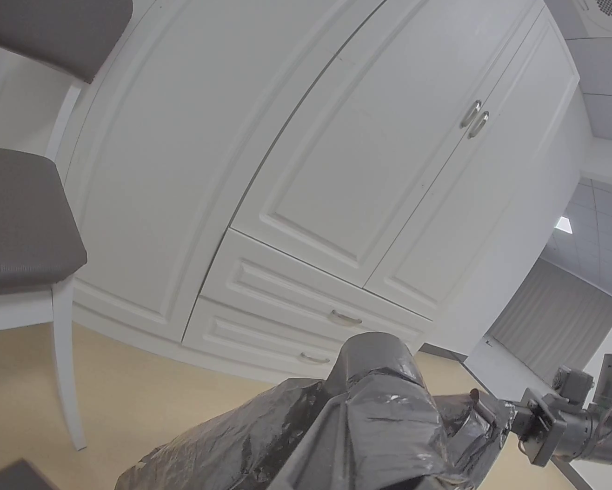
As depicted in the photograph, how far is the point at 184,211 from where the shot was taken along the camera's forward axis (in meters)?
0.51

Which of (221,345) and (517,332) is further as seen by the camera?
(517,332)

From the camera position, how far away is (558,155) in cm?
123.8

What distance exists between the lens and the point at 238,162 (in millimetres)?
500

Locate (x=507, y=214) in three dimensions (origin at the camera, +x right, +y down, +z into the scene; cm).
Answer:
(71.9, -13.3, 68.9)

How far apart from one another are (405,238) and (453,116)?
37.1 cm

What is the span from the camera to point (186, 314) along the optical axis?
0.59 m

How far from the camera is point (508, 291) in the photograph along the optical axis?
165.0 cm

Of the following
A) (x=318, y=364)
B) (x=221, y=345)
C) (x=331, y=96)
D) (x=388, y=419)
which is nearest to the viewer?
(x=388, y=419)

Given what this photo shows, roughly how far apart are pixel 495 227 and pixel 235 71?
2.965 feet

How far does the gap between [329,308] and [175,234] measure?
0.43 metres

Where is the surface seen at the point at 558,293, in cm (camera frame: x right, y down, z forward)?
(535.6, 88.6, 335.4)

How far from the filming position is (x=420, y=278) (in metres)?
0.71

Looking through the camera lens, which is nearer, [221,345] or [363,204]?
[363,204]

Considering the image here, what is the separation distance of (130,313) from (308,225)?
1.691 ft

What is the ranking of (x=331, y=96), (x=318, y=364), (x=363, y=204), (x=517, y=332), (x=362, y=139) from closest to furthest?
1. (x=331, y=96)
2. (x=362, y=139)
3. (x=363, y=204)
4. (x=318, y=364)
5. (x=517, y=332)

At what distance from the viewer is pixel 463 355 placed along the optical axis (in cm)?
181.9

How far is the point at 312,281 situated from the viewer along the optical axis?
0.62 m

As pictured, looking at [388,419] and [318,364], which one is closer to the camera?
[388,419]

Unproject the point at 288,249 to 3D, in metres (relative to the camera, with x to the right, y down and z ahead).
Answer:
(-0.043, 0.010, 0.586)

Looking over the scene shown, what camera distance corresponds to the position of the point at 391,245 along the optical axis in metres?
0.64

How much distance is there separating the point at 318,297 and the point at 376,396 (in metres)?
0.58

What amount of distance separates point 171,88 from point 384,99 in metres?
0.45
